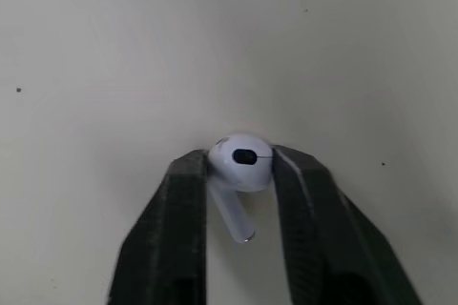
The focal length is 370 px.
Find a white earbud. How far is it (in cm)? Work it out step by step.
Position in the image: (238, 154)
Opposite edges: (233, 237), (242, 133)
Size in pixels = √((242 − 233)² + (237 − 133)²) = 104 px
Physical size ≈ 2.8 cm
Depth = focal length × physical size ÷ size in pixels = 370 × 2.8 ÷ 104 = 10.0 cm
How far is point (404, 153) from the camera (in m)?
0.099
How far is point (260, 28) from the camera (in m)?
0.099
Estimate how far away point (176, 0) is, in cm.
10.0
